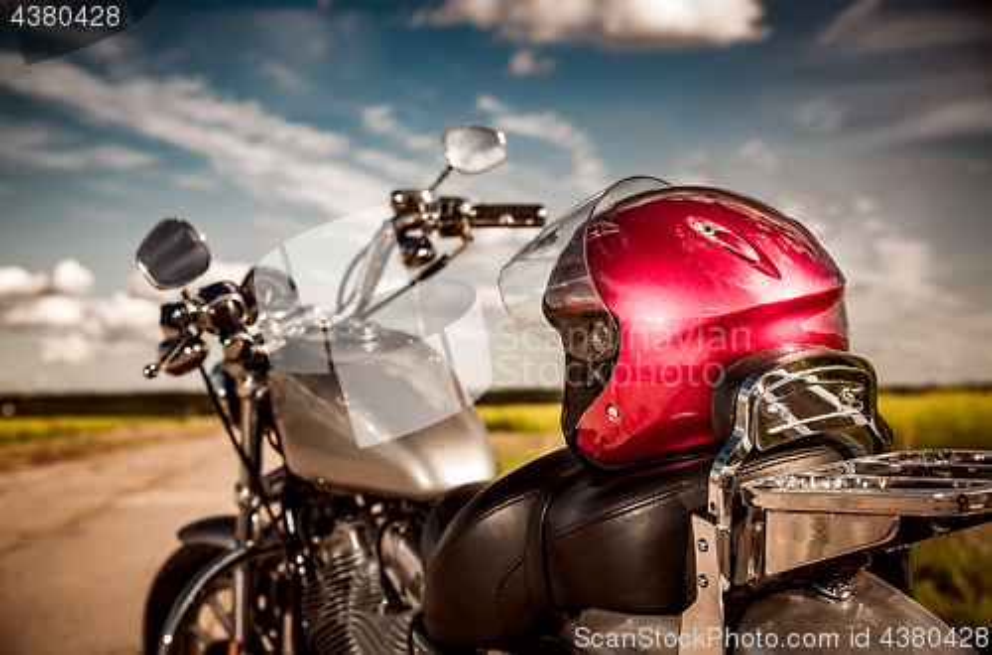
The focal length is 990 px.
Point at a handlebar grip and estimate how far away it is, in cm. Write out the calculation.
Location: (508, 217)
Edges: (473, 217), (546, 215)
Apparent size = √((546 - 473)² + (217 - 215)²) = 73 px
Real size ≈ 11.0 cm
Distance = focal length × real size / apparent size = 990 × 11.0 / 73 = 149.2 cm
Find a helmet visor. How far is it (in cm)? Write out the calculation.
Location: (564, 264)
Edges: (518, 328), (629, 177)
Apparent size = √((629 - 518)² + (328 - 177)²) = 187 px
Real size ≈ 19.8 cm
Distance = focal length × real size / apparent size = 990 × 19.8 / 187 = 104.8 cm
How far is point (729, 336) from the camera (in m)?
0.901
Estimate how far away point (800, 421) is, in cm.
84.5
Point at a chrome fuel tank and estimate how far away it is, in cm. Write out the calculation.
Location: (375, 415)
Edges: (270, 370), (495, 465)
Apparent size = √((495 - 270)² + (465 - 370)²) = 244 px
Real size ≈ 32.2 cm
Distance = focal length × real size / apparent size = 990 × 32.2 / 244 = 130.6 cm
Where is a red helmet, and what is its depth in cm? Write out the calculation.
Location: (667, 308)
Edges: (524, 328), (822, 249)
Apparent size = √((822 - 524)² + (328 - 249)²) = 308 px
Real size ≈ 28.9 cm
Distance = focal length × real size / apparent size = 990 × 28.9 / 308 = 92.9 cm
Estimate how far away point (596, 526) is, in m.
0.875
